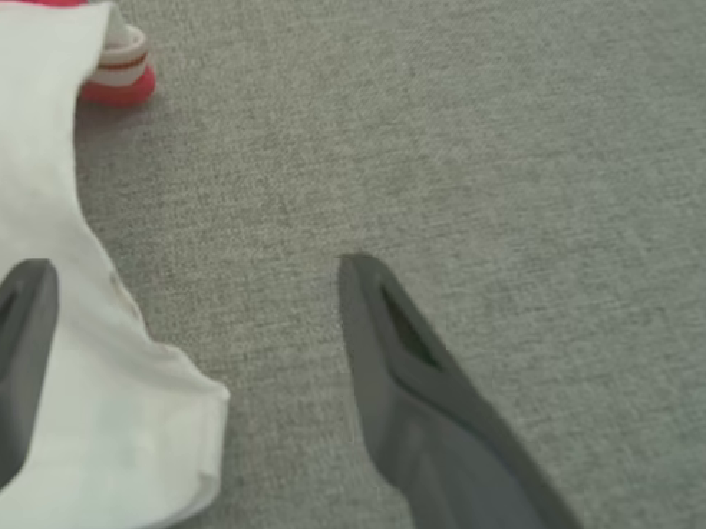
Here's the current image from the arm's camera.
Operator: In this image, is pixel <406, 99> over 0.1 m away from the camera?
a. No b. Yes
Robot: b. Yes
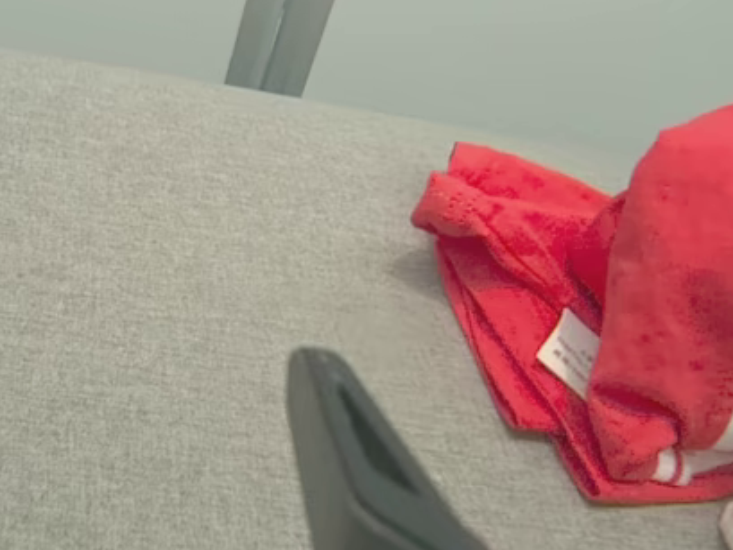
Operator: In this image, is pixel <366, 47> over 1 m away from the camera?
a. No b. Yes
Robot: a. No
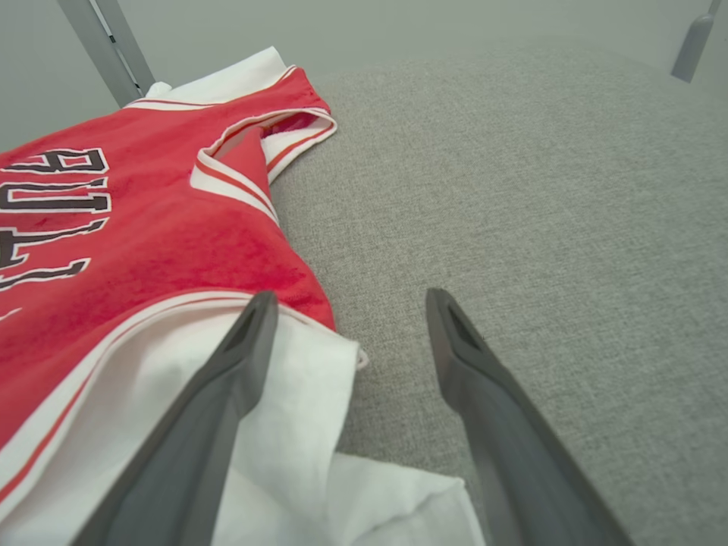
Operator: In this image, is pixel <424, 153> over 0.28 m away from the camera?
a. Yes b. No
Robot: b. No
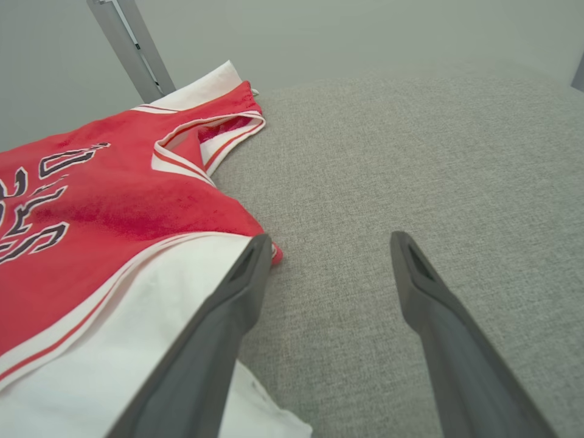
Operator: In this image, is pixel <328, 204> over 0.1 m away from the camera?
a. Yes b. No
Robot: a. Yes
